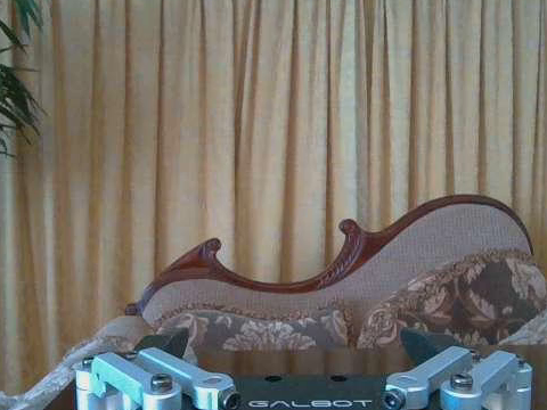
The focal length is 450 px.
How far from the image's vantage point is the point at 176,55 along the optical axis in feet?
7.641

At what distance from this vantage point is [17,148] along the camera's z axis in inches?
88.09

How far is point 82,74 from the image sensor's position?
7.453ft

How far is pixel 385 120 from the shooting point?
2.432 metres

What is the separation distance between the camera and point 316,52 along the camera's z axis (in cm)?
237.9

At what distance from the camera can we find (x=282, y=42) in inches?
93.34

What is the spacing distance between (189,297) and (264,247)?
2.372ft

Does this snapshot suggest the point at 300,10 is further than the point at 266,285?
Yes

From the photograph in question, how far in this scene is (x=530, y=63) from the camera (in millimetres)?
2522

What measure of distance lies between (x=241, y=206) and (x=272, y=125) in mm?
451

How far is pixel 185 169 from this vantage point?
2.330 m

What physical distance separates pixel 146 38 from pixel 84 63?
33.0 cm

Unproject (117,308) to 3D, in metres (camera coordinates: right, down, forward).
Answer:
(-0.799, 0.530, 2.275)

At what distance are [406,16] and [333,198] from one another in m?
1.046

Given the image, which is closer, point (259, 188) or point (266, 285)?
point (266, 285)

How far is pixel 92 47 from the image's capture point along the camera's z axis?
227.9 cm

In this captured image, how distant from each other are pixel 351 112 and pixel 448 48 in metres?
0.673

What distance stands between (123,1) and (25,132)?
2.675 ft

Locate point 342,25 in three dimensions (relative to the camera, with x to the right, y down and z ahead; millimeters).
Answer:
(359, -934, 2396)

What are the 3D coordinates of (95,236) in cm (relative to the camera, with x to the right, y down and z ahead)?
(-90.7, 16.0, 227.4)
